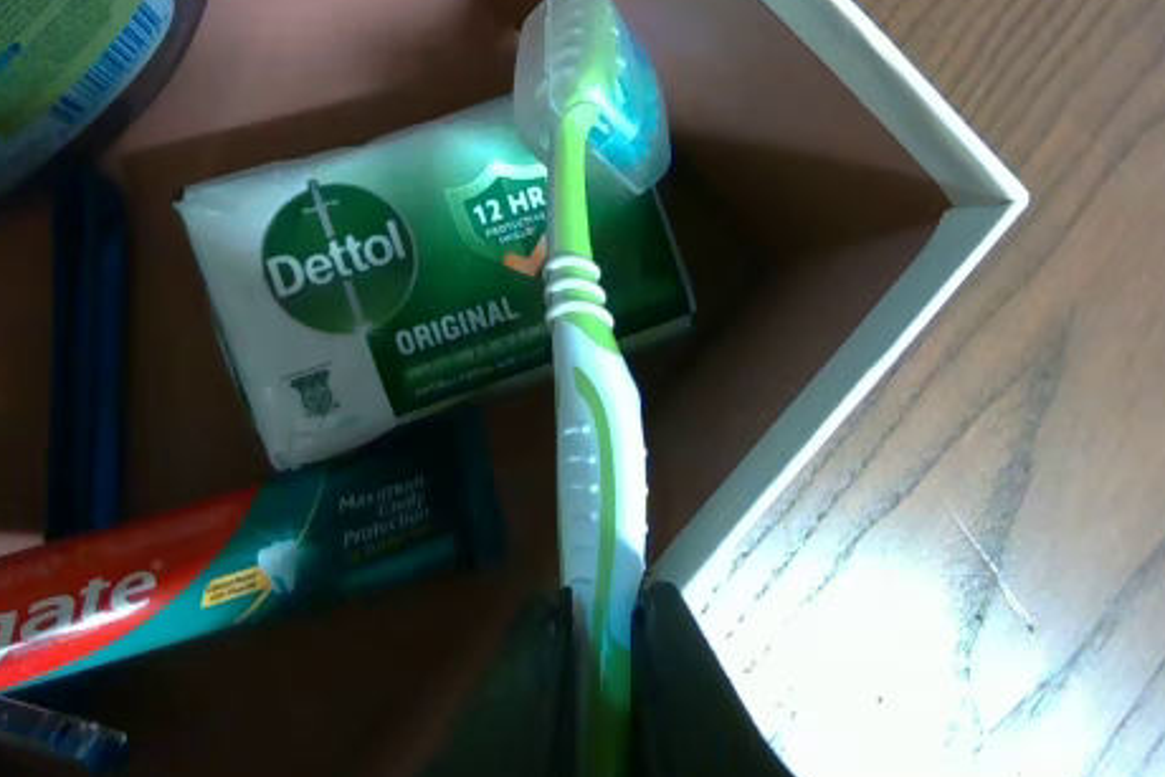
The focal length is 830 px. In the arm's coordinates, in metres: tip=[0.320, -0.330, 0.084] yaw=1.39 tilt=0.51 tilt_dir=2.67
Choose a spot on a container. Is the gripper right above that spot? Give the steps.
Container: at (842, 198)
Going straight down, the gripper lands at: (518, 505)
Error right in the image ≈ 0.050 m
Error up in the image ≈ 0.059 m
Image right, in the arm's axes = (cos(yaw), sin(yaw)) = (cos(1.39), sin(1.39)) = (0.180, 0.984)
Image up, in the arm's axes = (-sin(yaw), cos(yaw)) = (-0.984, 0.180)
Move = error right · image right + error up · image up = 0.050 · (0.180, 0.984) + 0.059 · (-0.984, 0.180) = (-0.049, 0.060) m
Goal = tip + move = (0.320, -0.330) + (-0.049, 0.060) = (0.271, -0.270) m
Length of the move = √((-0.049)² + 0.060²) = 0.077 m
Lined up (within 0.02 m)? 0.077 ≥ 0.02, so no
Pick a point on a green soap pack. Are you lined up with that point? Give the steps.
Green soap pack: at (368, 246)
Going straight down, the gripper lands at: (518, 505)
Error right in the image ≈ -0.030 m
Error up in the image ≈ 0.051 m
Image right, in the arm's axes = (cos(yaw), sin(yaw)) = (cos(1.39), sin(1.39)) = (0.180, 0.984)
Image up, in the arm's axes = (-sin(yaw), cos(yaw)) = (-0.984, 0.180)
Move = error right · image right + error up · image up = -0.030 · (0.180, 0.984) + 0.051 · (-0.984, 0.180) = (-0.056, -0.020) m
Goal = tip + move = (0.320, -0.330) + (-0.056, -0.020) = (0.264, -0.350) m
Length of the move = √((-0.056)² + (-0.020)²) = 0.059 m
Lined up (within 0.02 m)? 0.059 ≥ 0.02, so no
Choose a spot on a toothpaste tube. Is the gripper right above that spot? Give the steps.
Toothpaste tube: at (376, 517)
Going straight down, the gripper lands at: (518, 505)
Error right in the image ≈ -0.028 m
Error up in the image ≈ 0.001 m
Image right, in the arm's axes = (cos(yaw), sin(yaw)) = (cos(1.39), sin(1.39)) = (0.180, 0.984)
Image up, in the arm's axes = (-sin(yaw), cos(yaw)) = (-0.984, 0.180)
Move = error right · image right + error up · image up = -0.028 · (0.180, 0.984) + 0.001 · (-0.984, 0.180) = (-0.006, -0.027) m
Goal = tip + move = (0.320, -0.330) + (-0.006, -0.027) = (0.314, -0.357) m
Length of the move = √((-0.006)² + (-0.027)²) = 0.028 m
Lined up (within 0.02 m)? 0.028 ≥ 0.02, so no
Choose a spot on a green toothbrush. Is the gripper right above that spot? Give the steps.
Green toothbrush: at (588, 107)
Going straight down, the gripper lands at: (518, 505)
Error right in the image ≈ 0.006 m
Error up in the image ≈ 0.071 m
Image right, in the arm's axes = (cos(yaw), sin(yaw)) = (cos(1.39), sin(1.39)) = (0.180, 0.984)
Image up, in the arm's axes = (-sin(yaw), cos(yaw)) = (-0.984, 0.180)
Move = error right · image right + error up · image up = 0.006 · (0.180, 0.984) + 0.071 · (-0.984, 0.180) = (-0.069, 0.019) m
Goal = tip + move = (0.320, -0.330) + (-0.069, 0.019) = (0.251, -0.311) m
Length of the move = √((-0.069)² + 0.019²) = 0.072 m
Lined up (within 0.02 m)? 0.072 ≥ 0.02, so no
